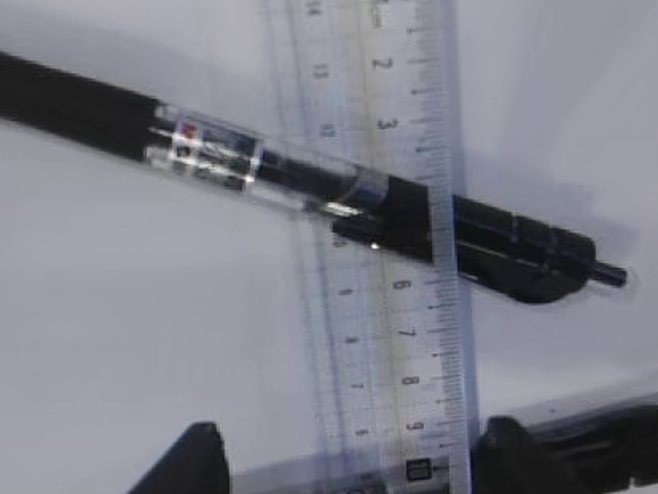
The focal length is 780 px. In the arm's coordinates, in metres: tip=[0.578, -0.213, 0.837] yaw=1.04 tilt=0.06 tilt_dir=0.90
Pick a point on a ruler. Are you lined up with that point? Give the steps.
Ruler: at (384, 294)
Spot straight below the gripper: (329, 322)
Offset right in the picture ≈ 0.010 m
Offset up in the picture ≈ 0.006 m
Picture right, in the arm's axes = (cos(yaw), sin(yaw)) = (cos(1.04), sin(1.04)) = (0.506, 0.862)
Picture up, in the arm's axes = (-sin(yaw), cos(yaw)) = (-0.862, 0.506)
Move = offset right * picture right + offset up * picture up = 0.010 * (0.506, 0.862) + 0.006 * (-0.862, 0.506) = (0.000, 0.012) m
Goal = tip + move = (0.578, -0.213) + (0.000, 0.012) = (0.578, -0.201) m
Distance to move = sqrt(0.000^2 + 0.012^2) = 0.012 m
Lined up (within 0.02 m)? 0.012 < 0.02, so yes
